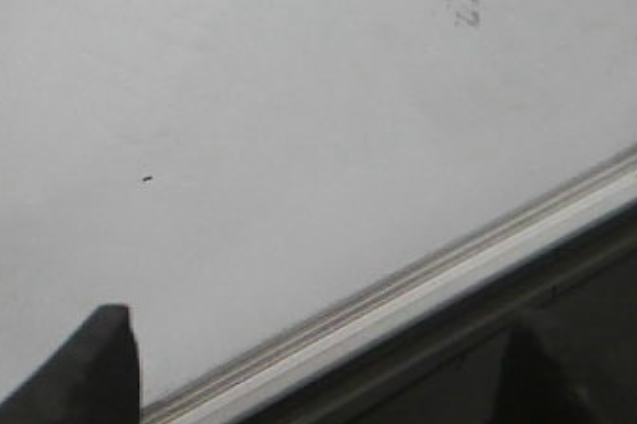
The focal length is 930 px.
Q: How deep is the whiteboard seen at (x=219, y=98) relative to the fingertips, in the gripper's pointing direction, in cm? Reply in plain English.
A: In the gripper's forward direction, the gap from the tips to the whiteboard seen at (x=219, y=98) measures 16.8 centimetres.
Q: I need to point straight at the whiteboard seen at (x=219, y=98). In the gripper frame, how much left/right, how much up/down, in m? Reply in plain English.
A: Aligning the claw with the whiteboard seen at (x=219, y=98) in the gripper's frame takes 0.028 metres to the left and 0.024 metres down.
